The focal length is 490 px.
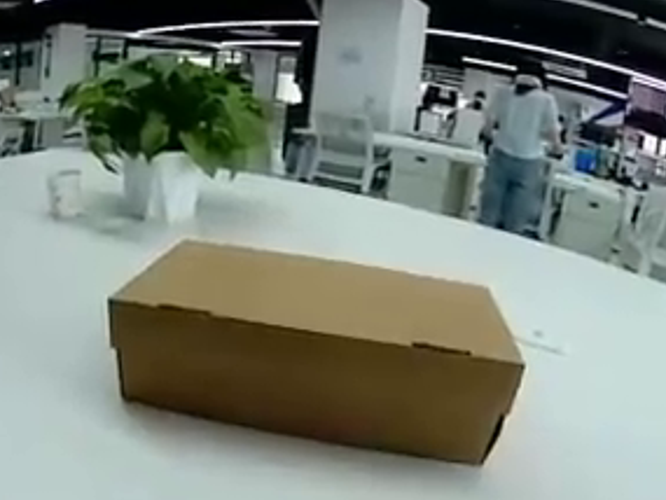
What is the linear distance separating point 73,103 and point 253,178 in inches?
25.55

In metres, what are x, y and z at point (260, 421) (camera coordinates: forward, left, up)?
(0.349, 0.053, -0.128)

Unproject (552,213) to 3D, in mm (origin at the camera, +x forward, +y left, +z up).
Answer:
(3100, -1479, 277)

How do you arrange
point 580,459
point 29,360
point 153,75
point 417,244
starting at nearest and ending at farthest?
1. point 580,459
2. point 29,360
3. point 153,75
4. point 417,244

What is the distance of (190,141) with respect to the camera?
76.7 cm

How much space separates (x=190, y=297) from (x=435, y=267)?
51.4cm

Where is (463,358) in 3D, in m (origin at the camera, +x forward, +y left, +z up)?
(0.316, -0.088, -0.070)

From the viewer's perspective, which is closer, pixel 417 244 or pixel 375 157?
pixel 417 244

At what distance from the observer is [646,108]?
286.5 cm

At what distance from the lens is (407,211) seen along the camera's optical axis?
1173 mm

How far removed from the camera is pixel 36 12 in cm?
536.8

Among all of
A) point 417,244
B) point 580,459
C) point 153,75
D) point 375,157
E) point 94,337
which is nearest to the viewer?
point 580,459

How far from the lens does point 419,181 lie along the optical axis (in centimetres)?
337.9

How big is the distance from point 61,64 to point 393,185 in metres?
4.895

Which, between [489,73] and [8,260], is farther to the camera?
[489,73]

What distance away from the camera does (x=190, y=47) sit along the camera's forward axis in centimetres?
591.2

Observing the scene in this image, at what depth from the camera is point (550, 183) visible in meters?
2.947

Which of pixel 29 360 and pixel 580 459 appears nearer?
pixel 580 459

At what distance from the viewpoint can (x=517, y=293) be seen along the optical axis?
28.59 inches

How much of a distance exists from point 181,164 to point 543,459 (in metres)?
0.735

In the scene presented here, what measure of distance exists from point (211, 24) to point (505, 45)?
3.772m

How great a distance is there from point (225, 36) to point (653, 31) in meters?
5.309

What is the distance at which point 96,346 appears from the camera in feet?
1.396
